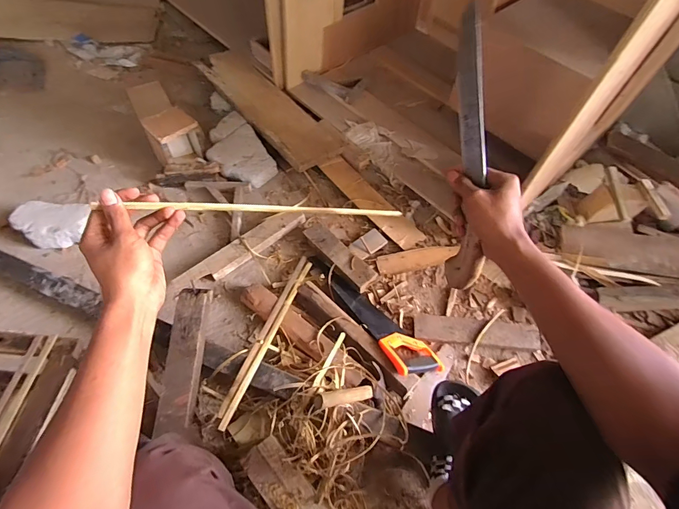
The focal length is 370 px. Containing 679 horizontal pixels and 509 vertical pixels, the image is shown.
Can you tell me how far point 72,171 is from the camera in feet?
3.906

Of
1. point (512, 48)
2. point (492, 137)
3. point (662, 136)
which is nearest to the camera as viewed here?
point (512, 48)

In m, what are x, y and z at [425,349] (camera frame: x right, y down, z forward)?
(0.214, 0.236, 0.922)

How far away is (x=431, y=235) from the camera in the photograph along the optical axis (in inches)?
43.73

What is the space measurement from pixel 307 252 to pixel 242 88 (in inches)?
26.77

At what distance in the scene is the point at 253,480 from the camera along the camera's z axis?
2.288ft

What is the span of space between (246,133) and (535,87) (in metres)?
0.858

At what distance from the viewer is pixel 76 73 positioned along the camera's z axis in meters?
1.429

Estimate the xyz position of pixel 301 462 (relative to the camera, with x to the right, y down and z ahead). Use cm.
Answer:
(-7.4, 40.6, 72.2)

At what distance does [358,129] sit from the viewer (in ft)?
4.174

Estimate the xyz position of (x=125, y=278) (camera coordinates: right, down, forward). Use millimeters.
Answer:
(-217, 25, 374)

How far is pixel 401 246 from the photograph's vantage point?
107.9cm

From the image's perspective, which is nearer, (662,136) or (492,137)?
(492,137)

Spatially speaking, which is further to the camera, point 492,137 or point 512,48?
point 492,137

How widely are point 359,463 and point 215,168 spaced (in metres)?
0.901

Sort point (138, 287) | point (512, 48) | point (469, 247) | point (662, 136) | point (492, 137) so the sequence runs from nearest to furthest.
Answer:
point (138, 287) < point (469, 247) < point (512, 48) < point (492, 137) < point (662, 136)

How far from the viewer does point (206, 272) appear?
992 millimetres

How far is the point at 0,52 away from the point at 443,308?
190.7 cm

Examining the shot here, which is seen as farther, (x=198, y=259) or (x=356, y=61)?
(x=356, y=61)

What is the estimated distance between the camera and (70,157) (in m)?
1.216

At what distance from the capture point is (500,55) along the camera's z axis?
1.050m

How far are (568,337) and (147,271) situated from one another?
1.463ft

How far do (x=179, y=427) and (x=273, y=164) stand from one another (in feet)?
2.572
